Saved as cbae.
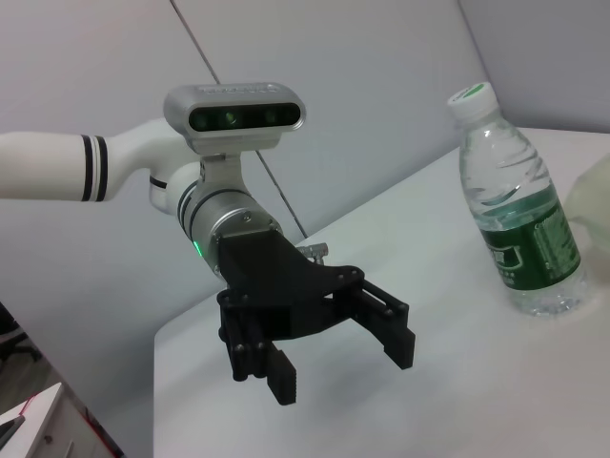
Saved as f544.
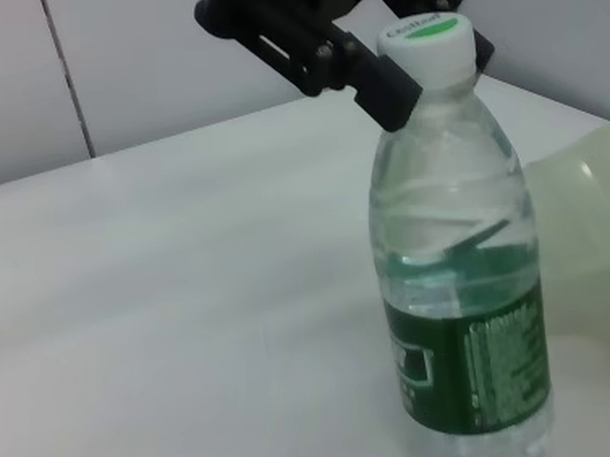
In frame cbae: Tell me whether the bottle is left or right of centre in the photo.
right
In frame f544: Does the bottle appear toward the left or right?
right
